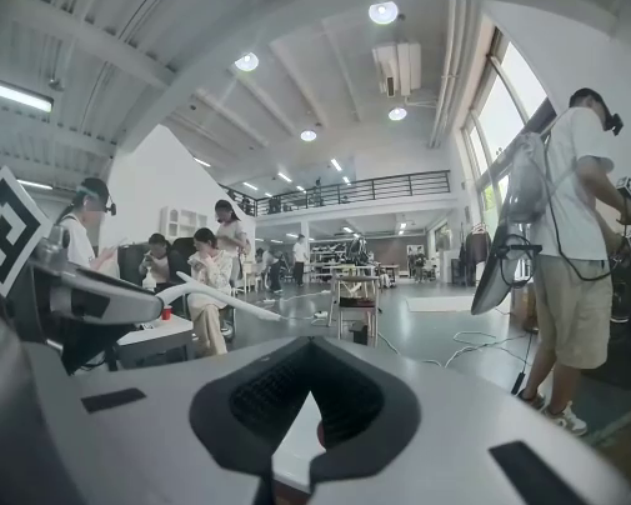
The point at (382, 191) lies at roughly 5.52 m from the camera.
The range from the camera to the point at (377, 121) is 5.31 m.
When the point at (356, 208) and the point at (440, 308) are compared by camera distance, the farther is the point at (356, 208).
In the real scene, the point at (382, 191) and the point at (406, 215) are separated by 1.07 m, point to point.
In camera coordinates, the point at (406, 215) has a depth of 5.58 m.
